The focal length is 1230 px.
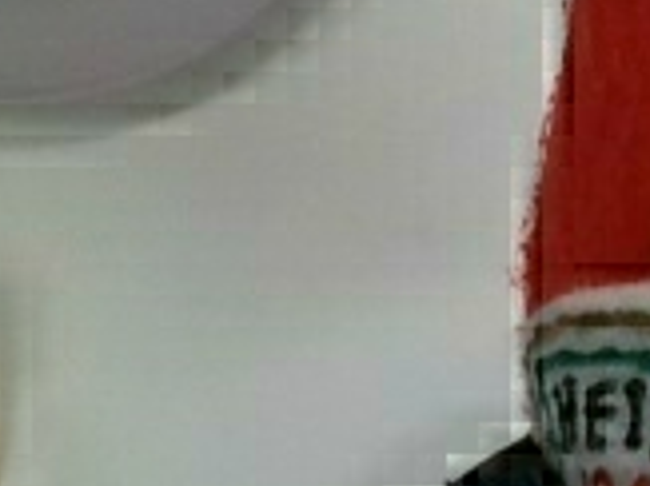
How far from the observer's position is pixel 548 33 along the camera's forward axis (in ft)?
1.210

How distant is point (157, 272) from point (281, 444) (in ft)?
0.206

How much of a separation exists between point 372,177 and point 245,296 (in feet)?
0.170

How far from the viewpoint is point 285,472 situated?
367 mm

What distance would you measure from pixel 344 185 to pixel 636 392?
0.235 metres

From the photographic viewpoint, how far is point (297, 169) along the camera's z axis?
37.6cm

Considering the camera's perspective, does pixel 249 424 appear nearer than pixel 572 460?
No

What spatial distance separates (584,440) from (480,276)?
217mm

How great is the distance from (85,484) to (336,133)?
126mm

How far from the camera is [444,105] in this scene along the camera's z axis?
371 millimetres

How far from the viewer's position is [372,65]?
0.376 metres

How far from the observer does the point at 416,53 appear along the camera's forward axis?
37.4cm

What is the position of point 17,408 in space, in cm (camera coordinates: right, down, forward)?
(-8.8, 4.9, 38.3)

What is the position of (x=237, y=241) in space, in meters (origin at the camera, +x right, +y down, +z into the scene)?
(-0.026, -0.001, 0.377)

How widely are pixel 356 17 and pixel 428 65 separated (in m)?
0.026

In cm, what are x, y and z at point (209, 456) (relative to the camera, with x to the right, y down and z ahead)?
(-3.3, 6.2, 37.1)

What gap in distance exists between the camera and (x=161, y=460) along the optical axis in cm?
37.4

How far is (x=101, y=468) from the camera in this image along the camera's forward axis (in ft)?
1.235

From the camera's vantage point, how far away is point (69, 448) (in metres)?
0.379
